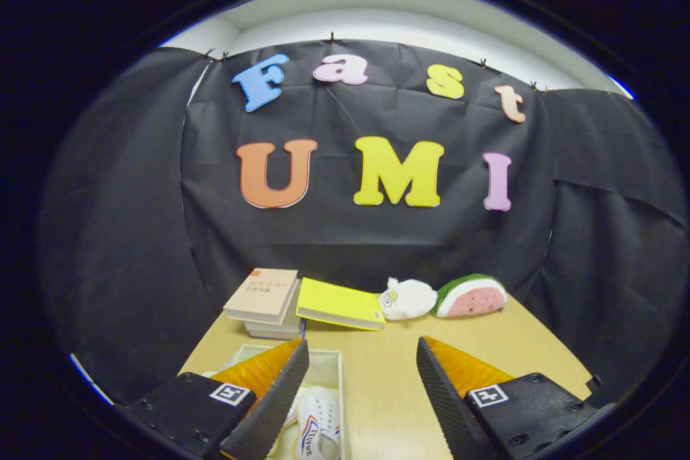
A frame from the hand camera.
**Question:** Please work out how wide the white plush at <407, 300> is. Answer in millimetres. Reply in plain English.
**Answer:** The white plush at <407, 300> is roughly 181 millimetres across.

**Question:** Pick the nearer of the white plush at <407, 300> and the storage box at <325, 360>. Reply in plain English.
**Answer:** Looking at the white plush at <407, 300> and the storage box at <325, 360>, what sits nearer the lens is the storage box.

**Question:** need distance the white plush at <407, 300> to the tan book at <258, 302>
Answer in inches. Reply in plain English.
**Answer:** The white plush at <407, 300> and the tan book at <258, 302> sit about 16.8 inches from each other.

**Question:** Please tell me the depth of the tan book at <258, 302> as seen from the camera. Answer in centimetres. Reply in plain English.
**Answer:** The z-distance from the camera to the tan book at <258, 302> is 51.4 centimetres.

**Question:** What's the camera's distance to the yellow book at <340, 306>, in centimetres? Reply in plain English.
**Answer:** Along the camera's viewing axis, the yellow book at <340, 306> is 59.4 centimetres out.

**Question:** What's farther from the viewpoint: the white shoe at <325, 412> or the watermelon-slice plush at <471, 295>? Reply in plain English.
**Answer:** In terms of distance to the camera, between the white shoe at <325, 412> and the watermelon-slice plush at <471, 295> the larger belongs to the watermelon-slice plush.

